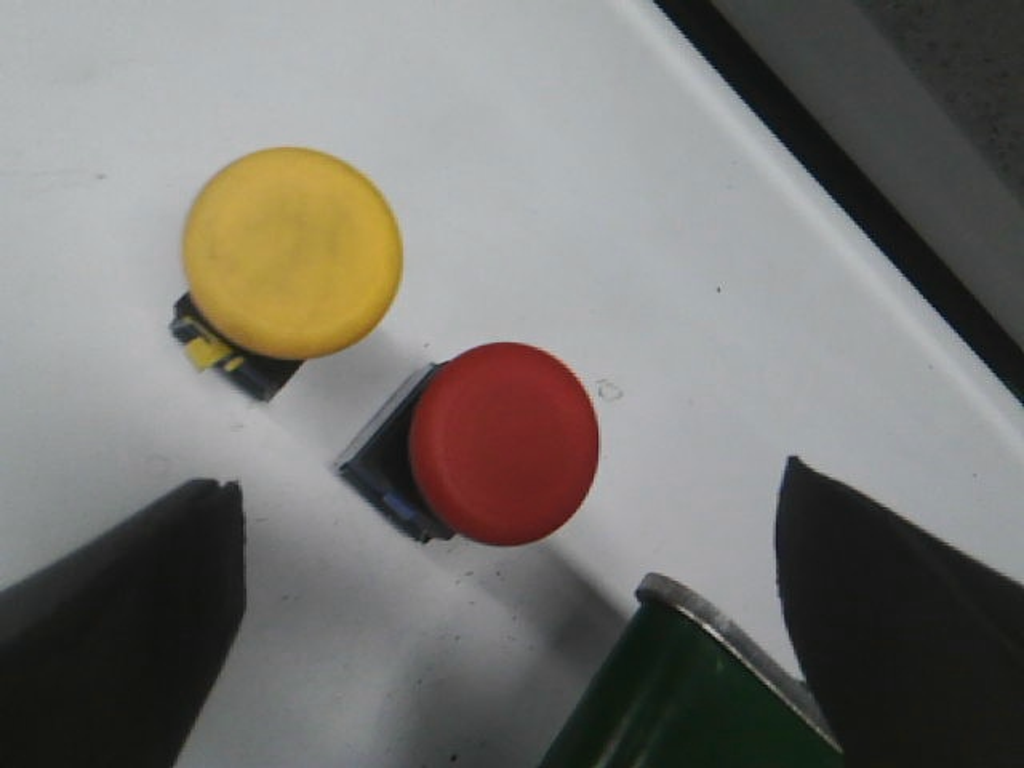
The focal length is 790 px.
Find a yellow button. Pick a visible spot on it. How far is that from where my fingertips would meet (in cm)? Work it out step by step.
Where the fingertips would meet: pixel (510, 576), depth ≈ 11.6 cm
Yellow button: pixel (293, 240), depth ≈ 14.0 cm
Forward = object depth − fingertip depth = 14.0 − 11.6 = 2.4 cm
Right of the fingertips ≈ -3.8 cm
Down from the fingertips ≈ -5.3 cm
Distance = √(forward² + right² + down²) = √(2.4² + (-3.8)² + (-5.3)²) = 6.9 cm
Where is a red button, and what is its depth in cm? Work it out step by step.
Location: (503, 439)
Opposite edges: (504, 343), (504, 544)
Span in the image = 544 − 343 = 201 px
Real span ≈ 3.8 cm
Depth = focal length × real span / span in the image = 790 × 3.8 / 201 = 14.9 cm
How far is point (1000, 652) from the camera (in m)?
0.070
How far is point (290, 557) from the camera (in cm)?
20.1
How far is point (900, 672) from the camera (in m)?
0.087
